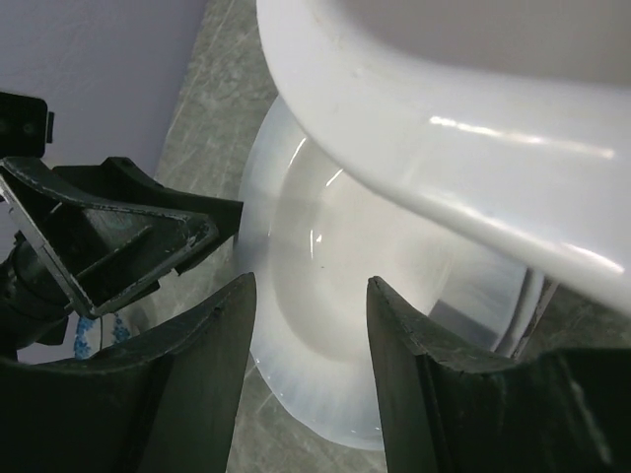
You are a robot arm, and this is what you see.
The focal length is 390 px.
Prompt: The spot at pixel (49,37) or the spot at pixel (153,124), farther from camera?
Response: The spot at pixel (153,124)

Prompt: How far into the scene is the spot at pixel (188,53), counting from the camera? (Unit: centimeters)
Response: 53.7 centimeters

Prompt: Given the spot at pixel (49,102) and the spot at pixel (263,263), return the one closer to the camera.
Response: The spot at pixel (263,263)

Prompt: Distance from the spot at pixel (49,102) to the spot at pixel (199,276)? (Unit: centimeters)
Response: 29.4 centimeters

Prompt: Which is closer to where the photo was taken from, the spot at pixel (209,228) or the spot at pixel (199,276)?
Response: The spot at pixel (209,228)

